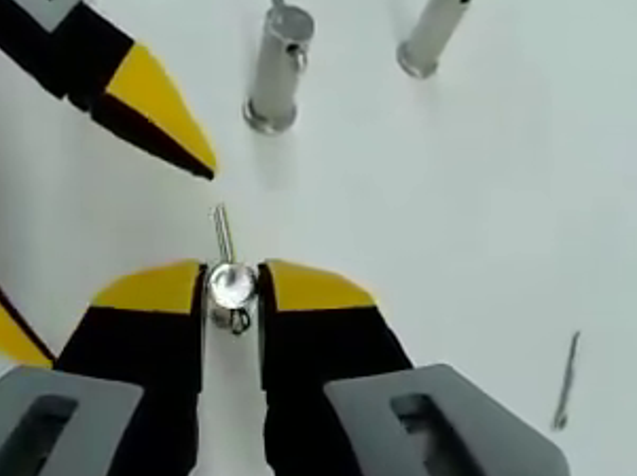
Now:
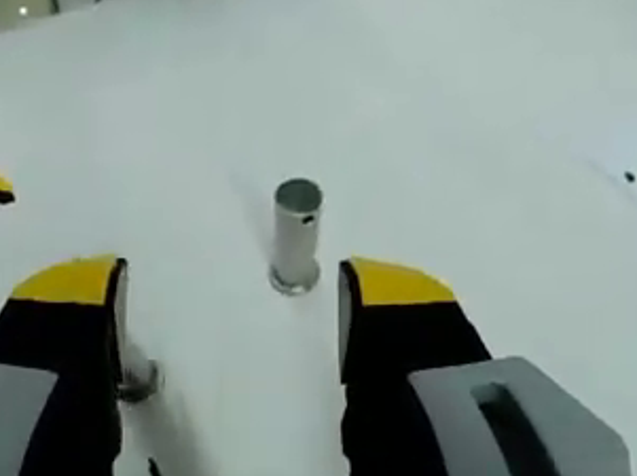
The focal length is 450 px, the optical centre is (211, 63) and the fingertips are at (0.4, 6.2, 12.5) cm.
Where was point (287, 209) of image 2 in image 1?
out of view
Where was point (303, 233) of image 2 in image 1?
[452, 14]
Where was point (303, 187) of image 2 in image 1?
out of view
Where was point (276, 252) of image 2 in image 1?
[414, 30]
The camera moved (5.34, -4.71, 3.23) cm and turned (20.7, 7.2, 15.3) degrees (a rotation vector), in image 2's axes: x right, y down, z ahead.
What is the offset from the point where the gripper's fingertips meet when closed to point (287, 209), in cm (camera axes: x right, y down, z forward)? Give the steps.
In image 1: out of view, so can't triangulate
Depth by eye ≈ 16.9 cm
Right of the camera ≈ 3.0 cm
Down from the camera ≈ 5.8 cm
Offset = (right, down, depth) - fingertips = (3.0, 5.8, 16.9) - (0.4, 6.2, 12.5) = (2.6, -0.4, 4.4) cm
If I closed now, would that point be between the fingertips? no
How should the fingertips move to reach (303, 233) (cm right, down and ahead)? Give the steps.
In image 1: (452, 14)
Lens distortion: too large to triangulate
Depth by eye ≈ 17.3 cm
Right of the camera ≈ 3.8 cm
Down from the camera ≈ 7.0 cm
Offset = (right, down, depth) - fingertips = (3.8, 7.0, 17.3) - (0.4, 6.2, 12.5) = (3.4, 0.8, 4.8) cm
If I closed now, would that point be between the fingertips? no
